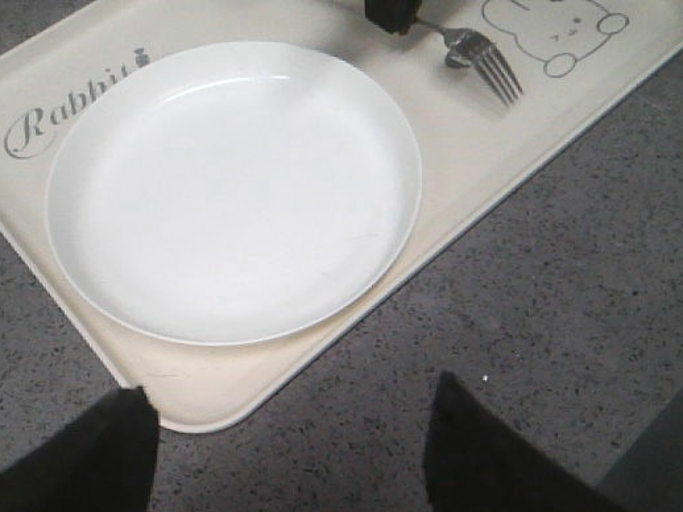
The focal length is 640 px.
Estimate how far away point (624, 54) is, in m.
0.363
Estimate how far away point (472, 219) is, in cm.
31.1
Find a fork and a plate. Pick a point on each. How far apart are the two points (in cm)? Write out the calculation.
Fork: at (470, 46), depth ≈ 35.6 cm
Plate: at (235, 190), depth ≈ 33.5 cm
Offset across the image ≈ 15.1 cm
Depth offset = 35.6 − 33.5 = 2.1 cm
Total distance = √(offset across the image² + depth offset²) = √(15.1² + 2.1²) = 15.2 cm
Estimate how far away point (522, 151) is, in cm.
33.6
